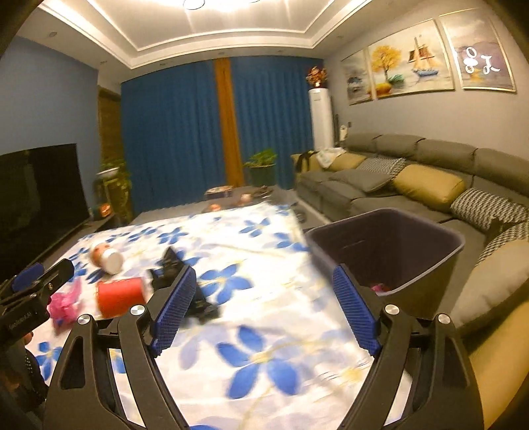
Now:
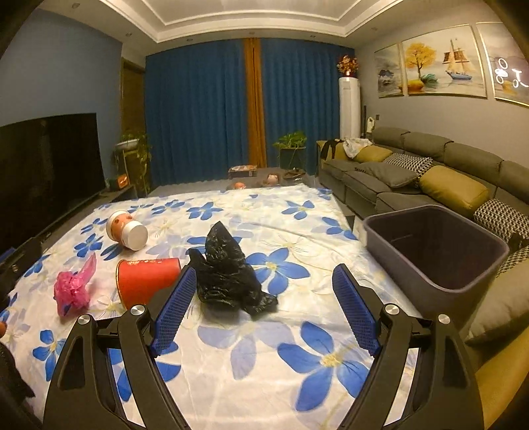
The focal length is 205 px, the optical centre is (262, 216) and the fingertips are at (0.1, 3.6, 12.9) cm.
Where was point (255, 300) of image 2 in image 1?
[201, 309]
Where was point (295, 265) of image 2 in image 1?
[241, 278]
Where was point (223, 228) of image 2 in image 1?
[173, 251]
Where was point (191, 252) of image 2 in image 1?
[152, 273]
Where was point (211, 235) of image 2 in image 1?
[164, 257]
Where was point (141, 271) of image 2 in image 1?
[113, 289]
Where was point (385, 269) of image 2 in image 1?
[327, 276]
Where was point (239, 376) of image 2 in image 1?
[184, 368]
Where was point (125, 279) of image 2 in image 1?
[102, 295]
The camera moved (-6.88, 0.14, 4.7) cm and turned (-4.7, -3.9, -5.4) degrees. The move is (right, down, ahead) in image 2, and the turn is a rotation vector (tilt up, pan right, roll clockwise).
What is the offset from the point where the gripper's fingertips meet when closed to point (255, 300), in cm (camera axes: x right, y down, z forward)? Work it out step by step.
Same point in image 1: (201, 309)
Lens distortion: too large to triangulate
Depth ≈ 22.3 cm
Right of the camera ≈ -0.9 cm
Down from the camera ≈ 9.7 cm
Offset = (right, down, depth) - fingertips = (-0.9, 9.7, 22.3) - (0.1, 3.6, 12.9) = (-1.0, 6.1, 9.4) cm
Between the fingers? no
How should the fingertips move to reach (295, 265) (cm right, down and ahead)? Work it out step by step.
Same point in image 1: (241, 278)
Lens distortion: small
Without the rotation = (241, 278) rotated by (4.7, 3.9, 5.4) degrees = (250, 258)
Parallax in x = 250 - 295 = -45 px
Pixels from centre = 250 - 262 = -12 px
Depth = (focal length × move right - pixels from centre × move ahead) / parallax = (205 × (-6.88) - (-12) × 4.7) / (-45) = (-1410.4 - (-56.4)) / (-45) = -1354 / (-45) = 30.1 cm
Right of the camera = (x - centre x) × depth / focal length = (295 - 262) × 30.1 / 205 = 4.8 cm
Down from the camera = (y - centre y) × depth / focal length = (265 - 216) × 30.1 / 205 = 7.2 cm
Offset = (right, down, depth) - fingertips = (4.8, 7.2, 30.1) - (0.1, 3.6, 12.9) = (4.7, 3.6, 17.2) cm
Between the fingers? no
